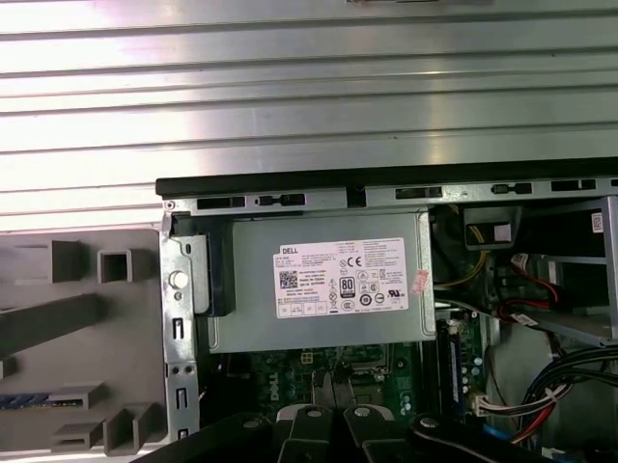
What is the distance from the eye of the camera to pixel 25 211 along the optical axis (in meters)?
0.38

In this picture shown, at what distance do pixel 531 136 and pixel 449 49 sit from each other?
12.3 cm

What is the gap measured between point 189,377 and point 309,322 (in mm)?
72

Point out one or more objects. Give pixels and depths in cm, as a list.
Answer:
- power supply (323, 281): 22.4 cm

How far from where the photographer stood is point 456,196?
0.22m

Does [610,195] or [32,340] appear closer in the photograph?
[610,195]

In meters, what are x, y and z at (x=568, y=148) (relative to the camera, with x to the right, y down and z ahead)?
(0.269, -0.092, 0.390)

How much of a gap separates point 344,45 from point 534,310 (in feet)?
1.01

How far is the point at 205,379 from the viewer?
0.22m

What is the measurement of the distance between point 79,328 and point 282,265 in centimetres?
23.8

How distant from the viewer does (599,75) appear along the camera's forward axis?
39.2cm

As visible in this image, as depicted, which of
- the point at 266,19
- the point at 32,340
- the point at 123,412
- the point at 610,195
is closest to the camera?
the point at 610,195

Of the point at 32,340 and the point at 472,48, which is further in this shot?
the point at 472,48

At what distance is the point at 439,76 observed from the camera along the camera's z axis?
15.44 inches

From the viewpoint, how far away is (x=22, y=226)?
38.0 centimetres

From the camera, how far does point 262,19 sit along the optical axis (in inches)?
15.33

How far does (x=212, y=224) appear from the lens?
0.22m

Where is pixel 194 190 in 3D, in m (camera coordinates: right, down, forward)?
(-0.063, -0.026, 0.212)
